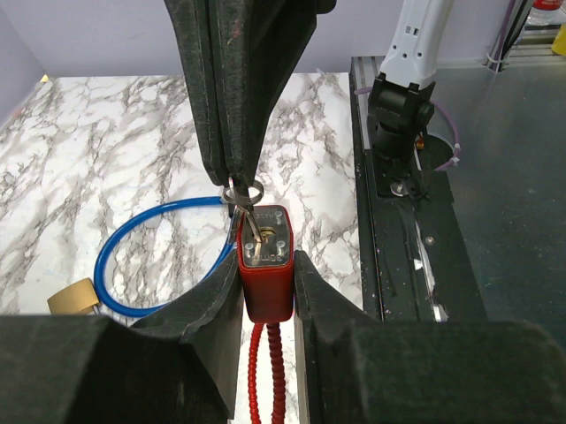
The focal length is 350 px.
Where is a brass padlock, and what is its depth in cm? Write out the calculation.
Position in the image: (71, 299)
Endpoints: (50, 309), (94, 292)
Size in pixels = sqrt((94 - 50)**2 + (309 - 292)**2) = 47 px
Physical size ~ 5.7 cm
Depth = focal length * physical size / size in pixels = 350 * 5.7 / 47 = 42.4 cm
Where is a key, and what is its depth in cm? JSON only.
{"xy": [255, 228], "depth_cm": 11.9}
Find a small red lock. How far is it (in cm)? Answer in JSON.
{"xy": [267, 287], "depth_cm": 11.8}
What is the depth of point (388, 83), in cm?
47.4
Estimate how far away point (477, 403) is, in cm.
2.9
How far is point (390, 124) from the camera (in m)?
0.511
